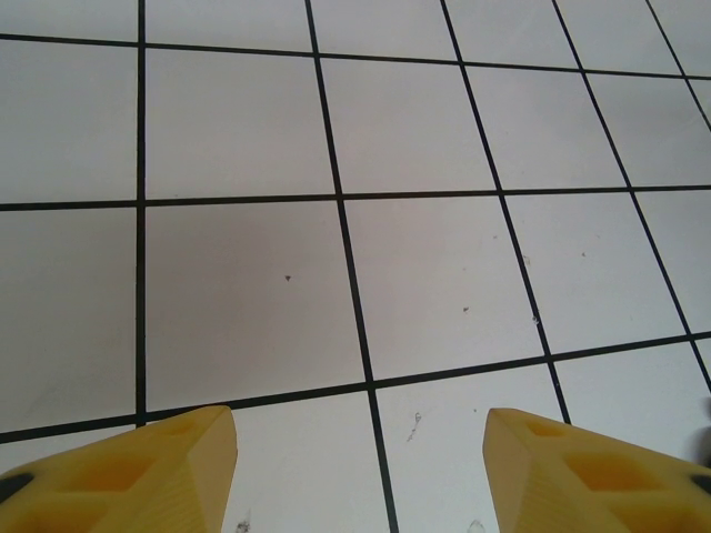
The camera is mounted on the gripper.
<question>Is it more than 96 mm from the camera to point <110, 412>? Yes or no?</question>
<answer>Yes</answer>
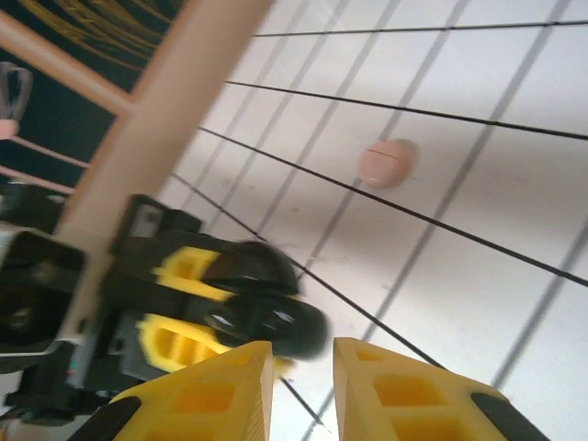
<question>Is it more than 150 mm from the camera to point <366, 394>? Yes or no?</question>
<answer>No</answer>
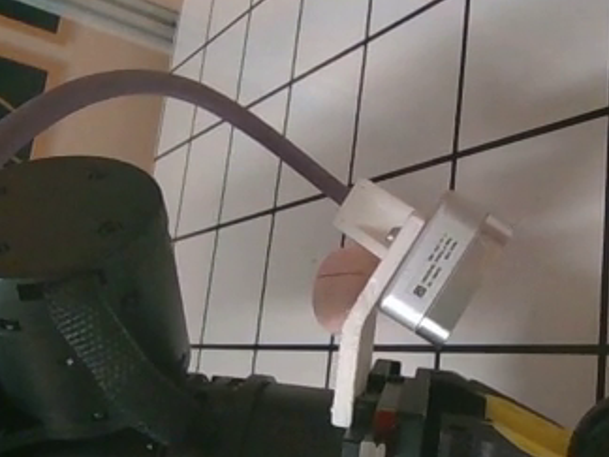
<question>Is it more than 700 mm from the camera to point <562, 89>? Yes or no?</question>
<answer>No</answer>
